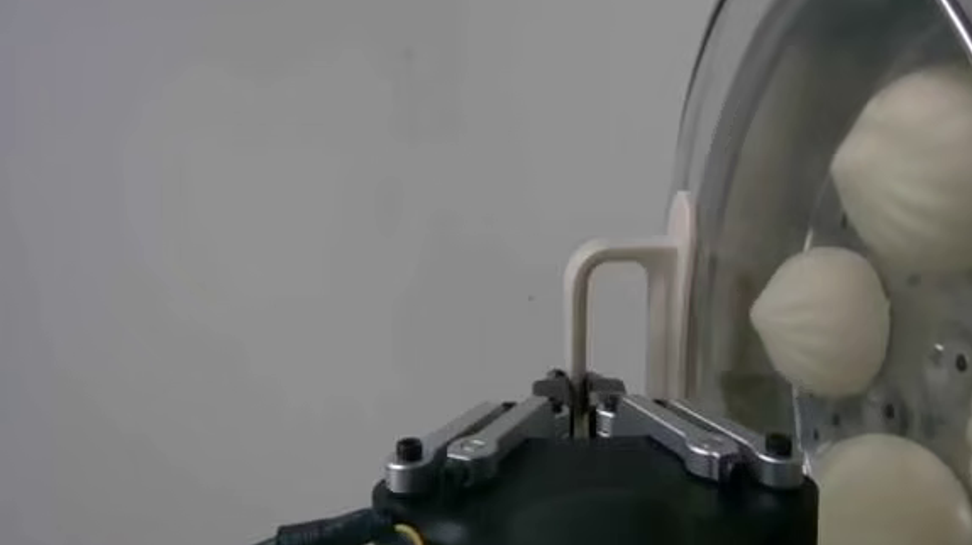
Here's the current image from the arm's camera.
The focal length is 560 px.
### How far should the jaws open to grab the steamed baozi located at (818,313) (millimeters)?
~63 mm

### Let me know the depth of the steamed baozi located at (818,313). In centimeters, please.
~26.7 cm

